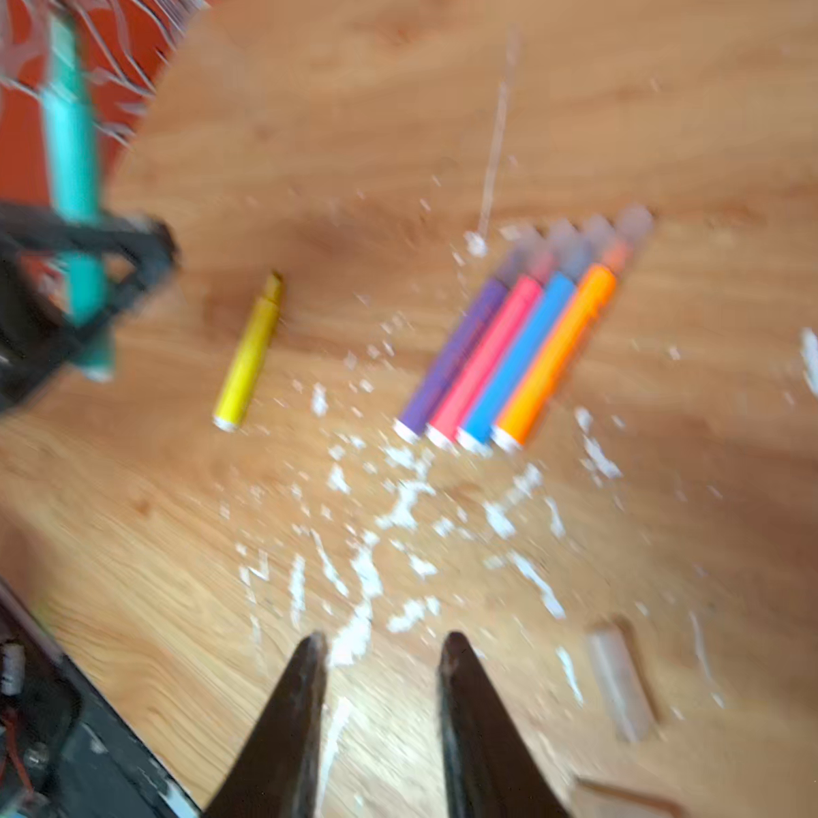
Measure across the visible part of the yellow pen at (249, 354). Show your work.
Physical span ≈ 12.2 cm
Edges: (223, 430), (278, 274)
Span in the image = √((278 - 223)² + (430 - 274)²) = 165 px
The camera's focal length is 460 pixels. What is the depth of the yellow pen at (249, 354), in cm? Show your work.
Depth = focal length × physical span / span in the image = 460 × 12.2 / 165 = 34.0 cm
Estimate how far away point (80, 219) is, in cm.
16.1
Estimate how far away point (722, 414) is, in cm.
19.9
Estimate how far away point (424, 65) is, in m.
0.37
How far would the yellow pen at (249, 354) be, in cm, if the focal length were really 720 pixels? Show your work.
Depth = focal length × physical span / span in the image = 720 × 12.2 / 165 = 53.2 cm
